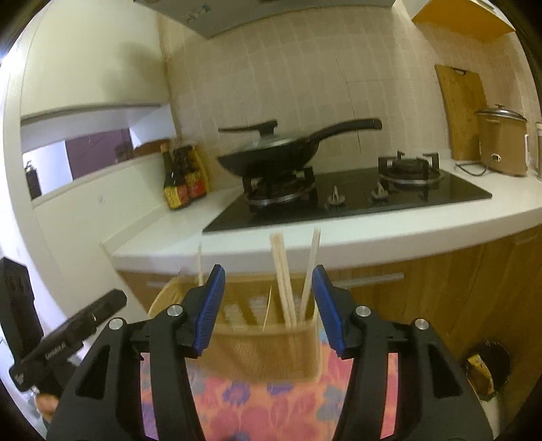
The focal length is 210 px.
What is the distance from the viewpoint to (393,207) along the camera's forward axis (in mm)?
365

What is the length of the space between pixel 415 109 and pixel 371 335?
0.962 metres

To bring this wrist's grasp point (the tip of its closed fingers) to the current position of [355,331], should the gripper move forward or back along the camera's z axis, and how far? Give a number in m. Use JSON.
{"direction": "back", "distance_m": 0.062}

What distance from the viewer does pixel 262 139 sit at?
1.705 feet

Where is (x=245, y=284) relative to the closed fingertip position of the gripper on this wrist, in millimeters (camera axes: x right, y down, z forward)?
(-30, 38, 103)

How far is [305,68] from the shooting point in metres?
0.679

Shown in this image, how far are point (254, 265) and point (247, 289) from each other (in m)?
0.129

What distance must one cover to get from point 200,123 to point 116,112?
1.355 feet

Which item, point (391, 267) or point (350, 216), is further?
point (350, 216)

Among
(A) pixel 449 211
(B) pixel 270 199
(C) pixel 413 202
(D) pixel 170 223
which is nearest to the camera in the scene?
(A) pixel 449 211

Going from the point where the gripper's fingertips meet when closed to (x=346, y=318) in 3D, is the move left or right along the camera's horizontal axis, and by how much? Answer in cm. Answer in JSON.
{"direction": "right", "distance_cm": 3.0}

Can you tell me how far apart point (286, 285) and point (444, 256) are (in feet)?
1.097

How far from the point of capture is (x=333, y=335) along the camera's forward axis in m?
0.073

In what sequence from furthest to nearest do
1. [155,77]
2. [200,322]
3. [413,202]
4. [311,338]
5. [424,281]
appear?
[155,77]
[413,202]
[424,281]
[311,338]
[200,322]

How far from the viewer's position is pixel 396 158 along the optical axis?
0.541 metres

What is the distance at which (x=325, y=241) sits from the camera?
1.081ft

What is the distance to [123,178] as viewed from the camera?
0.591 metres

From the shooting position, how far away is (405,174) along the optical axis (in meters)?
0.489

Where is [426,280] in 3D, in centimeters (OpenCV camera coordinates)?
(32.1, 12.3, 32.4)

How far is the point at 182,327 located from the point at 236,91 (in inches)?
36.97

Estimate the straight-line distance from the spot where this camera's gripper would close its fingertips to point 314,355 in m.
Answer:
0.126

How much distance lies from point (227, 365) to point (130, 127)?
1.260 m

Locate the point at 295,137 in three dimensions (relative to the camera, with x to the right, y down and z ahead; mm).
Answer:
(61, -205, 481)

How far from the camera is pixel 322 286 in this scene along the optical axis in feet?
0.319

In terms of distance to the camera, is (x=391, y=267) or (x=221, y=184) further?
(x=221, y=184)

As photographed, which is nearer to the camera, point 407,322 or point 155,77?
point 407,322

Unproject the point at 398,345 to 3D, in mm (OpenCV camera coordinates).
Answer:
(52, 50, 61)
